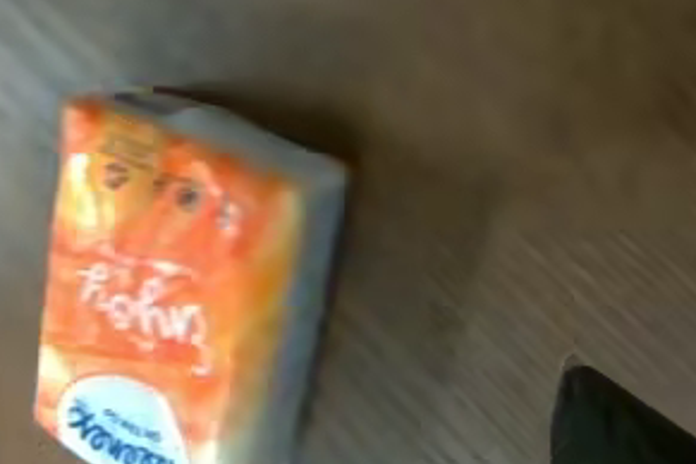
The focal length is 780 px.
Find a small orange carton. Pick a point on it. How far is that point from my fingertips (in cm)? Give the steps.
Where the fingertips would meet: at (259, 407), depth: about 9.5 cm
Small orange carton: at (185, 319), depth: about 13.4 cm
Forward = object depth - fingertip depth = 13.4 - 9.5 = 3.9 cm
Right of the fingertips: about -1.3 cm
Down from the fingertips: about -0.1 cm
Total distance = sqrt(forward^2 + right^2 + down^2) = sqrt(3.9^2 + (-1.3)^2 + (-0.1)^2) = 4.1 cm
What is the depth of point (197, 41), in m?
0.155
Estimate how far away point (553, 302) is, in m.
0.128
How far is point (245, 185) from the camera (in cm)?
12.7
